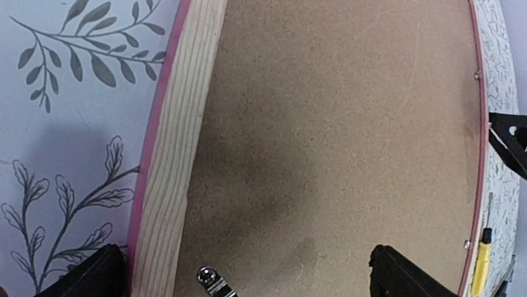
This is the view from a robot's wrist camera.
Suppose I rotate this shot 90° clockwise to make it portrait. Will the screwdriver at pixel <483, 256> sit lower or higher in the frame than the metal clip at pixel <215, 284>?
Lower
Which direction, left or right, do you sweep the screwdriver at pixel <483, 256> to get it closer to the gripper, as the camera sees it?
Left
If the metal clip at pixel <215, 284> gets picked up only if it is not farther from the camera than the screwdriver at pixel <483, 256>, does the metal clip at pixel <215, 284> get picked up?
Yes
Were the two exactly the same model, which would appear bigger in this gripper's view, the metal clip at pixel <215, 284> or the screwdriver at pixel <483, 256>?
The metal clip
